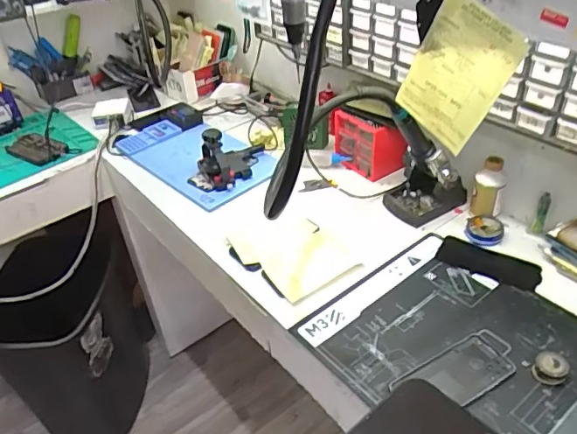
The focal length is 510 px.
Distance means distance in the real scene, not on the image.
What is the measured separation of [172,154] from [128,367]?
615 mm

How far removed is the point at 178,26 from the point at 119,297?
2.482 ft

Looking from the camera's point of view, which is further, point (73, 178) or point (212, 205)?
point (73, 178)

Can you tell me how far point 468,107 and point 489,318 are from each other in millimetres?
350

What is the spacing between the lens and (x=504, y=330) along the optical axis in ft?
2.400

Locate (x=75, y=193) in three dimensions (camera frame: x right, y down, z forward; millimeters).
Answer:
(-500, -54, 1195)

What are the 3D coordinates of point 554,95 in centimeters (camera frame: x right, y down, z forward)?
(34.3, -15.6, 65.5)

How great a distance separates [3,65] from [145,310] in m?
0.788

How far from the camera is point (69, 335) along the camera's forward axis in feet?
3.851

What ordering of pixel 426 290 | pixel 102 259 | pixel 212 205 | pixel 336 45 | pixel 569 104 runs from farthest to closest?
pixel 102 259 > pixel 212 205 > pixel 336 45 > pixel 426 290 > pixel 569 104

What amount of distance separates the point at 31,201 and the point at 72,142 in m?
0.185

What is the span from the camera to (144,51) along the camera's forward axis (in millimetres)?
1400

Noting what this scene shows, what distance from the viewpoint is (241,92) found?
4.323ft

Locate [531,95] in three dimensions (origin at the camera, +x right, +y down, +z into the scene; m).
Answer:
(0.322, -0.161, 0.675)

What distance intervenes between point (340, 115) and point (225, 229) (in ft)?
1.117

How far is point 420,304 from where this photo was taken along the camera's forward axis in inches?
31.04

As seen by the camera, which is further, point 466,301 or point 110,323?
point 110,323

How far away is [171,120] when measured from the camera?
1.273 meters

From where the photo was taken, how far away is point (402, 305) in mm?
790

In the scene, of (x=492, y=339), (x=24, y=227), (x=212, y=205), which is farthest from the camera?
(x=24, y=227)

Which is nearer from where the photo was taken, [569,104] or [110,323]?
[569,104]

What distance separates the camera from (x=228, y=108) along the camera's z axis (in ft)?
4.199

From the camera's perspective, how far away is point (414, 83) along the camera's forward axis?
0.578 m
